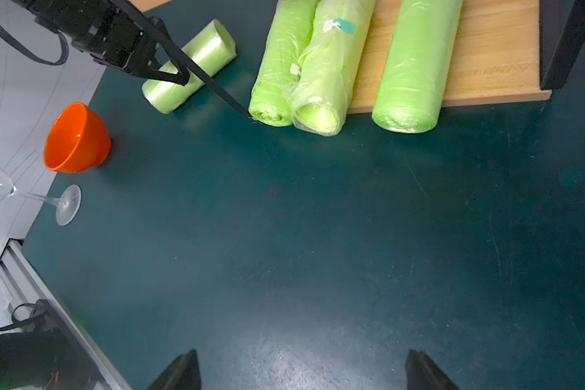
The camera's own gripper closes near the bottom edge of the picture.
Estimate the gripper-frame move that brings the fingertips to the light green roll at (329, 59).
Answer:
right: 27 mm, then up: 75 mm, then forward: 232 mm
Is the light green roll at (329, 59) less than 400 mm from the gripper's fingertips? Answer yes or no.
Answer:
yes
